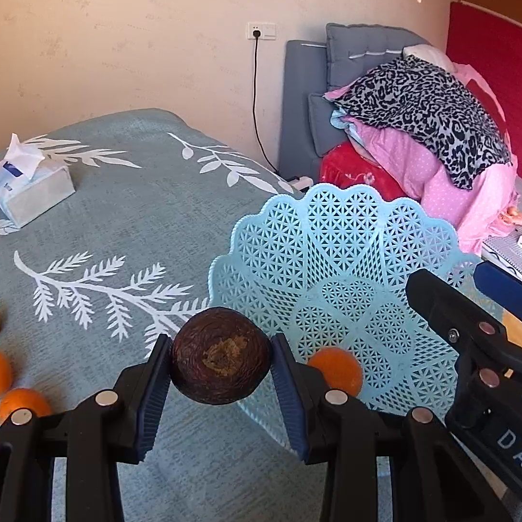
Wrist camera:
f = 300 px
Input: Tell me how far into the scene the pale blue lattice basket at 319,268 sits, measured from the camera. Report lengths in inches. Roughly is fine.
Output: 9
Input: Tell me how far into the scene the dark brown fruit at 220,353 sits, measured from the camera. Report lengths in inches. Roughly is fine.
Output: 4
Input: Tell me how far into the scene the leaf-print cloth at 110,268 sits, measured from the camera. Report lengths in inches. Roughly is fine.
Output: 10
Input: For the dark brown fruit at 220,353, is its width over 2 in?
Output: no
